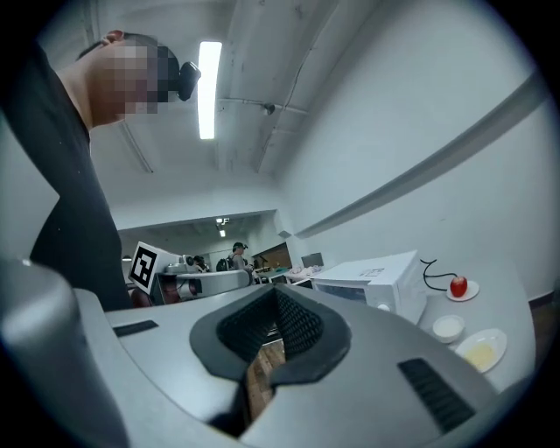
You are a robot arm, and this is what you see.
need distance the point at (219, 151) to the point at (258, 185)
A: 15.0 feet
B: 3.9 feet
C: 7.7 feet
B
Report the depth value at the point at (312, 174).
A: 3.2 feet
B: 14.0 feet
C: 6.7 feet
C
Guess how far the point at (282, 213) is from the lens.
A: 5.9 feet
B: 10.3 feet
C: 3.4 feet
D: 18.0 feet
B
If you stretched a string from the point at (305, 157) straight to the point at (312, 174), how long would it be?
A: 1.2 feet
B: 1.8 feet
A
At what distance from the camera does the point at (174, 157) appear?
A: 4.9 feet
B: 11.0 feet
C: 16.5 feet
D: 7.3 feet
D
Give the 3D distance separating the point at (174, 157) and the point at (282, 213).
A: 9.0 feet
B: 5.4 feet
C: 14.9 feet
A
how about the point at (305, 157), is it farther than 20 feet from the camera
A: No
B: Yes
A
